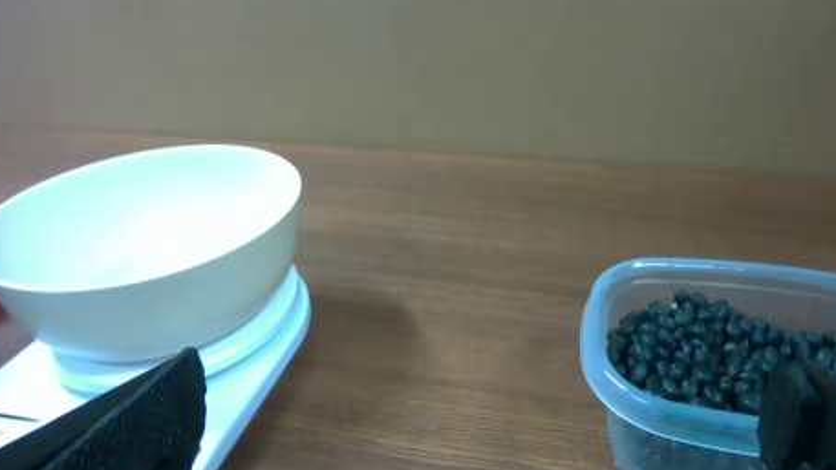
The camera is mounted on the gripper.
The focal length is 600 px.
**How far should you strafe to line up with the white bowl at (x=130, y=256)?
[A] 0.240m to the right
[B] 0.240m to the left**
B

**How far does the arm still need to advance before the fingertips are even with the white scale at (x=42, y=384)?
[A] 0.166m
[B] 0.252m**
A

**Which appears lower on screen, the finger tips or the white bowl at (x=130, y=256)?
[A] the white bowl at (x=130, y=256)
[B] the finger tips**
B

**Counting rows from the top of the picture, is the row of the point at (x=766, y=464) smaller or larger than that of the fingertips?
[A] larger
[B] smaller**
A

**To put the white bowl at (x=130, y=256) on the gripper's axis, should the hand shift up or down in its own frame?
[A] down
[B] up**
A

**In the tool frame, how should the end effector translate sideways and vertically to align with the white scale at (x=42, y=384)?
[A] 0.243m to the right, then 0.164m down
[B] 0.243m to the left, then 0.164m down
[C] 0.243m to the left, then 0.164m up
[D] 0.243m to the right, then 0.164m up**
B

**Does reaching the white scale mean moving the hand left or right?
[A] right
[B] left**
B

